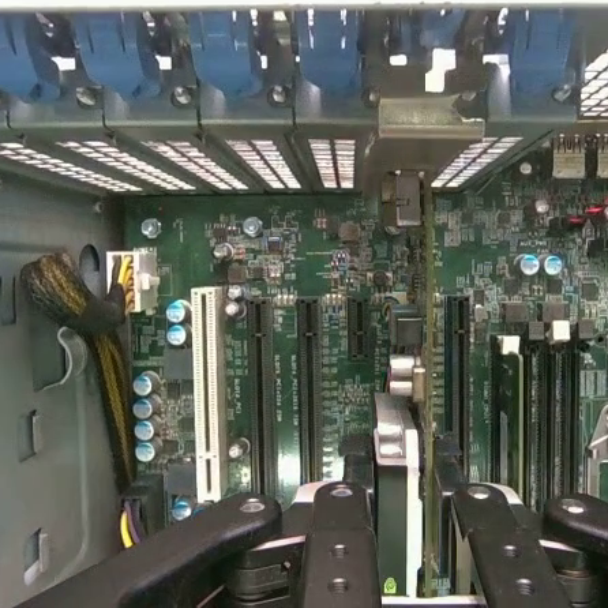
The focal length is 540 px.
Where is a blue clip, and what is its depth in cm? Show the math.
Position in the image: (226, 49)
Opposite edges: (194, 60), (255, 49)
Apparent size = sqrt((255 - 194)^2 + (60 - 49)^2) = 62 px
Actual size: about 1.2 cm
Distance from the camera = focal length * actual size / apparent size = 540 * 1.2 / 62 = 10.5 cm
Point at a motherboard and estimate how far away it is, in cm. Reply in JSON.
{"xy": [331, 364], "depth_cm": 22.6}
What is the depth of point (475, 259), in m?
0.226
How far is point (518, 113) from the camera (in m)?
0.116
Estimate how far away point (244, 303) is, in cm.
22.1
